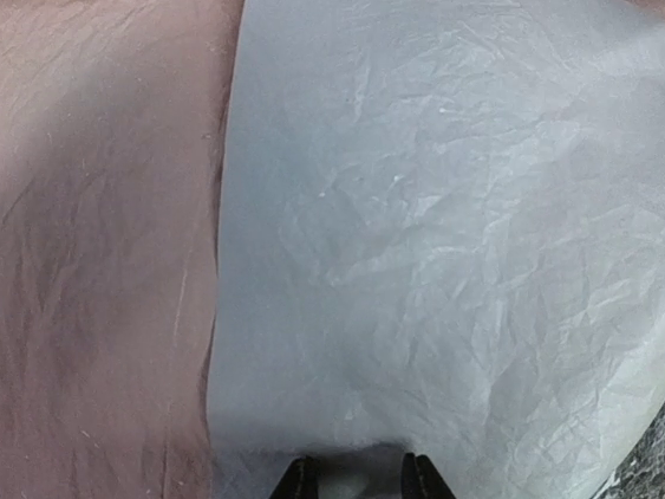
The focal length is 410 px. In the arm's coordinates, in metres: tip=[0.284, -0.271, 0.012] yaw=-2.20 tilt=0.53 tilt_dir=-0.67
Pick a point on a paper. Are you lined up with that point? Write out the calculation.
Paper: pixel (481, 216)
Spot straight below the gripper: (360, 473)
Error right in the picture ≈ 0.032 m
Error up in the picture ≈ 0.065 m
Picture right, in the arm's axes = (cos(yaw), sin(yaw)) = (cos(-2.20), sin(-2.20)) = (-0.589, -0.808)
Picture up, in the arm's axes = (-sin(yaw), cos(yaw)) = (0.808, -0.589)
Move = error right × picture right + error up × picture up = 0.032 × (-0.589, -0.808) + 0.065 × (0.808, -0.589) = (0.034, -0.064) m
New position = tip + move = (0.284, -0.271) + (0.034, -0.064) = (0.318, -0.335) m
Distance to move = √(0.034² + (-0.064)²) = 0.072 m
Lined up (within 0.02 m)? 0.072 ≥ 0.02, so no
